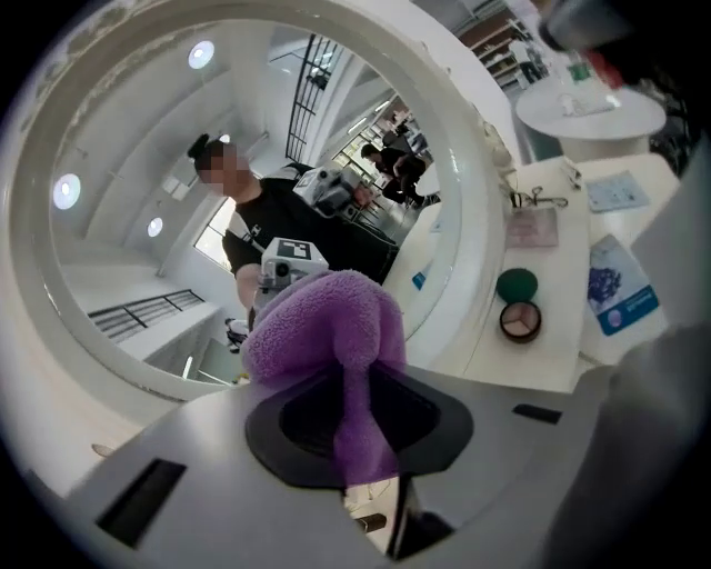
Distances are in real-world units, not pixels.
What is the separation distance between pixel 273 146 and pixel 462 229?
269.86 inches

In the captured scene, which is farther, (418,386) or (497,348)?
(497,348)

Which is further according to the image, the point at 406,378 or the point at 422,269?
the point at 422,269

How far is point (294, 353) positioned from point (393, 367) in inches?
2.35

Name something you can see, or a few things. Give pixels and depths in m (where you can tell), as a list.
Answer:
- cloth [322,327]: 0.100 m
- green lid [514,285]

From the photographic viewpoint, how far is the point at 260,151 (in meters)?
4.315

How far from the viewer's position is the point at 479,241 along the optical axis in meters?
0.161

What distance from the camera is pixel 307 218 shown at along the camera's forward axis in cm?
55.6

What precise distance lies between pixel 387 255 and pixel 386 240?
64 millimetres

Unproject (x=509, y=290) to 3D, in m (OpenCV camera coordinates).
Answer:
(0.200, 0.010, 0.172)

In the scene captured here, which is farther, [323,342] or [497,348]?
[497,348]

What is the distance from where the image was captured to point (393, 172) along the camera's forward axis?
2457 millimetres

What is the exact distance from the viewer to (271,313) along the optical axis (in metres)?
0.096

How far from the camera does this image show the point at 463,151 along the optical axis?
15.9cm

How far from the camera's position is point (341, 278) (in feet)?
0.343

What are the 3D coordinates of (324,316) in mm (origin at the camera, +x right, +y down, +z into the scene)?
(-18, 21, 100)

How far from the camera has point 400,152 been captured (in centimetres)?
229.6

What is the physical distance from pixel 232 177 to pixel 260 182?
0.379 ft
